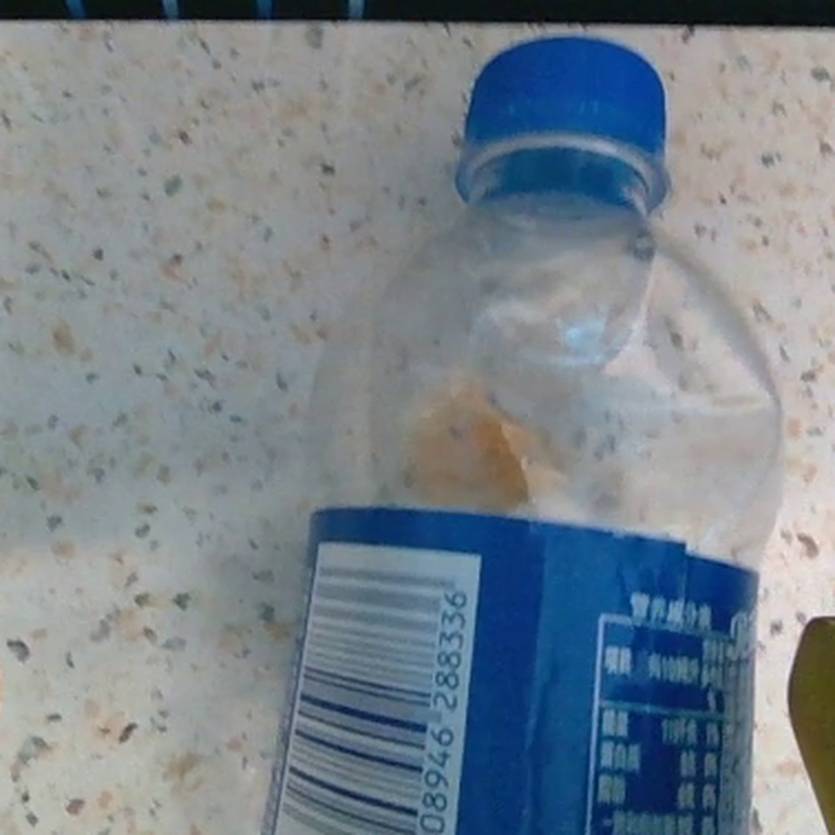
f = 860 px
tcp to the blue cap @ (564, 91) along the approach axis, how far 0.060 m more.
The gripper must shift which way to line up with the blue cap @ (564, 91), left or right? From what I can see, right.
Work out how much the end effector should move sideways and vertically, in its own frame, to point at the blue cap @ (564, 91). Shift 0.025 m to the right and 0.049 m up.
